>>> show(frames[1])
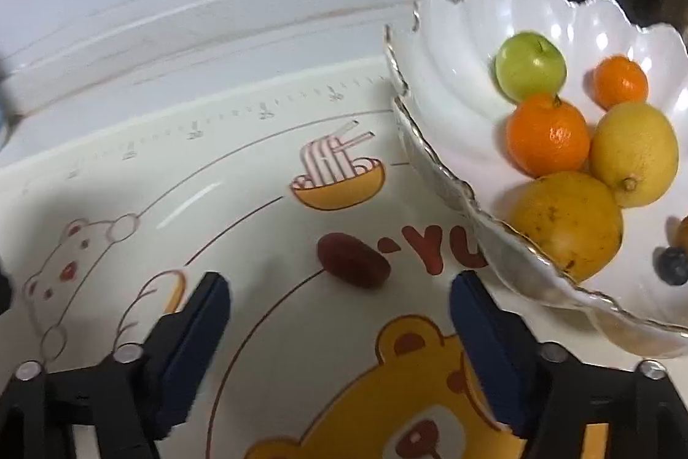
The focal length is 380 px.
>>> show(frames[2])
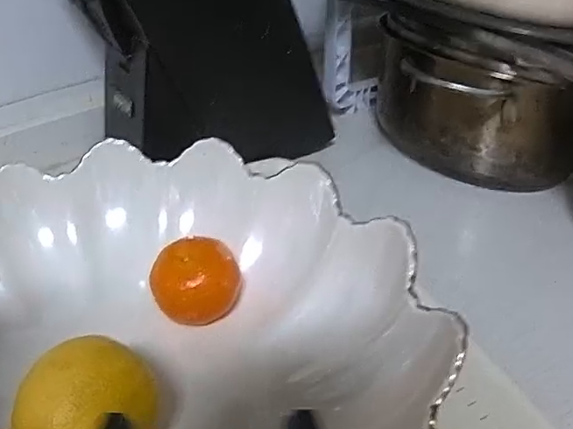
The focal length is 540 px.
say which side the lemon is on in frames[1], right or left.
right
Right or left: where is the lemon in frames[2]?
left
